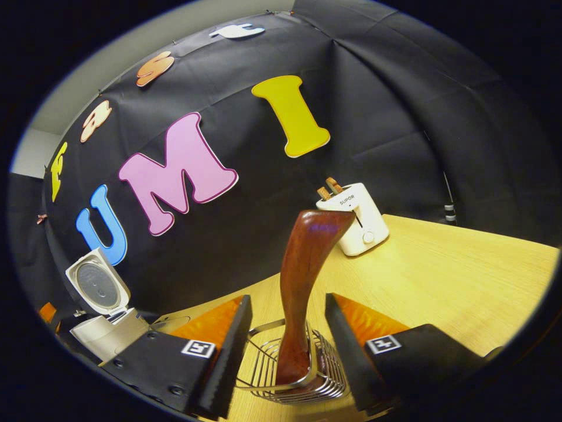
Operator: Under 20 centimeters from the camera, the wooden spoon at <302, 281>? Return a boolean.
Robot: True
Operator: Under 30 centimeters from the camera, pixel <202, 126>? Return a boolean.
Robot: False
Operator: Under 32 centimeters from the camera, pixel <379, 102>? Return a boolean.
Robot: False
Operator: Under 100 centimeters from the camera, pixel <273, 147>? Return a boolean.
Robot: True
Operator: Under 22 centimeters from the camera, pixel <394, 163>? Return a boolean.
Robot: False
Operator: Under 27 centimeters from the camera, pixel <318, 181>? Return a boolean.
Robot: False
